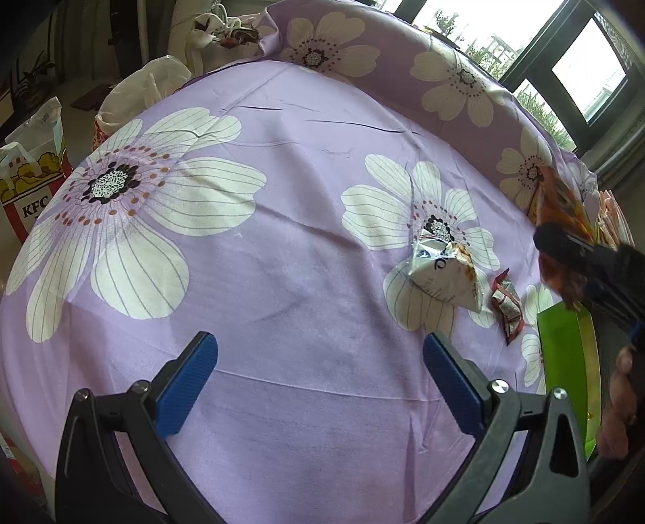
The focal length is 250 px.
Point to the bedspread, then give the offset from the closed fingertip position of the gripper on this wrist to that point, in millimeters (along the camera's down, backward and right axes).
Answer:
[282, 202], offset (-84, -58, -31)

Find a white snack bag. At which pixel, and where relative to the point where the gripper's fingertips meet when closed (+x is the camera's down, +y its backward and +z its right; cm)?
(444,270), offset (-3.0, -4.1, 9.2)

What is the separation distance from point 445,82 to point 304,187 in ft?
1.47

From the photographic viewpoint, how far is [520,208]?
48.8cm

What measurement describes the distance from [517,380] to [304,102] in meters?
0.43

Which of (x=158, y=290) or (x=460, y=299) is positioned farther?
(x=460, y=299)

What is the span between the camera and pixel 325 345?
0.494ft

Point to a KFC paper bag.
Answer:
[32,181]

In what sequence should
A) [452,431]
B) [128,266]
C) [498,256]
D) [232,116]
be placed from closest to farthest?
[128,266], [452,431], [232,116], [498,256]

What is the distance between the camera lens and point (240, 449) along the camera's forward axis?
10.0cm

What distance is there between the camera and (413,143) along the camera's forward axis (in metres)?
0.33

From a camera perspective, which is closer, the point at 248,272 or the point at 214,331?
the point at 214,331

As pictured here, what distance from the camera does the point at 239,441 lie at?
102 mm

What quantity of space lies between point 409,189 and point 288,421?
262 mm

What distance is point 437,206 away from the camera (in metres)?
0.28

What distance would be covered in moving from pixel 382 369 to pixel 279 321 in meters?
0.08

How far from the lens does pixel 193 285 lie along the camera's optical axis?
0.14 meters

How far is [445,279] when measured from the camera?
0.574 feet

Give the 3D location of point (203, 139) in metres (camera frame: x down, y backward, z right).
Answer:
(-0.113, -0.186, -0.109)

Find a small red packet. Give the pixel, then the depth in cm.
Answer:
[508, 306], 22.3 cm

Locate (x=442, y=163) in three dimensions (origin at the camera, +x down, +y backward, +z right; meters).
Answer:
(-0.166, -0.348, 0.195)

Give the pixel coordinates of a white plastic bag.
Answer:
[141,89]
